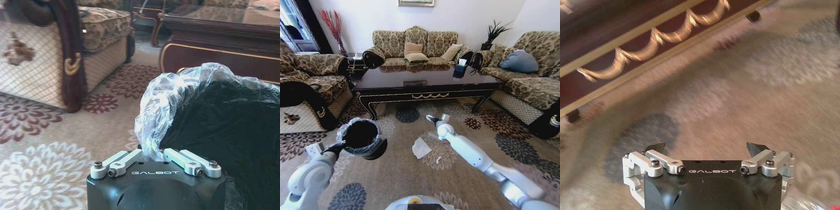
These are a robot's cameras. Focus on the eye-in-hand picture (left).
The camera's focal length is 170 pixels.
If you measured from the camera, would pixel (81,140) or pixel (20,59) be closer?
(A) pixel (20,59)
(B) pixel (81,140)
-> (A) pixel (20,59)
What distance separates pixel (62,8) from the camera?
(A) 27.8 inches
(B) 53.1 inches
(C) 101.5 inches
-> (A) 27.8 inches
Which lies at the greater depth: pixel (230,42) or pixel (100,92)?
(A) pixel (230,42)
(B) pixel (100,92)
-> (B) pixel (100,92)
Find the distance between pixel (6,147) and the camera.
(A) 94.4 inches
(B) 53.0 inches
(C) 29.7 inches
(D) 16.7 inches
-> (C) 29.7 inches
